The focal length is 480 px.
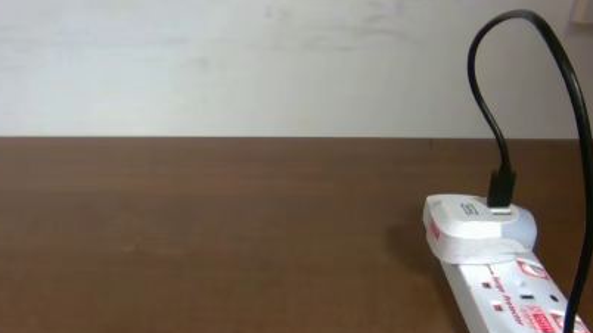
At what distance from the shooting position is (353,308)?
352mm

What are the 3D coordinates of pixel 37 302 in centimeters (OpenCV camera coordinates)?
(-19.6, 10.3, 33.6)

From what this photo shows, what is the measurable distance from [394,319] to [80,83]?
474 mm

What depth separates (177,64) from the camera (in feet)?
1.918

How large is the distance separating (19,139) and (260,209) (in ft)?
1.222

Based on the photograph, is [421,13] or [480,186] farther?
[421,13]

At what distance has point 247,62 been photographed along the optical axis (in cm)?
58.9

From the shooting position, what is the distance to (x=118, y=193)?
0.487 metres

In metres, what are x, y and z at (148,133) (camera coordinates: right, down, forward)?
(-0.199, -0.045, 0.623)

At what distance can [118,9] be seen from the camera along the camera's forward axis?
55.2 centimetres

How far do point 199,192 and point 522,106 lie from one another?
41.5cm

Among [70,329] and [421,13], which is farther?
[421,13]

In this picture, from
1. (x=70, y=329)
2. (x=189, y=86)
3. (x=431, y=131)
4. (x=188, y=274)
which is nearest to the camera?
(x=70, y=329)

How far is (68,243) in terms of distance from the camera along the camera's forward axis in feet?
1.329

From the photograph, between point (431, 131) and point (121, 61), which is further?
point (431, 131)

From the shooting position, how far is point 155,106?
0.607 metres

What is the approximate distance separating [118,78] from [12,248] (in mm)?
269

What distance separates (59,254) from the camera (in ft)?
1.283

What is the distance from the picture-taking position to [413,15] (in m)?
0.576

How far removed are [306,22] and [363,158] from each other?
0.173 meters

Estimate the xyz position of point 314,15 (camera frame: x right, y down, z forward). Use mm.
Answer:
(19, -174, 569)

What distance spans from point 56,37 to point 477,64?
1.670ft

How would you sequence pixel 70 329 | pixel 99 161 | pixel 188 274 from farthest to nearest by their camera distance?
1. pixel 99 161
2. pixel 188 274
3. pixel 70 329
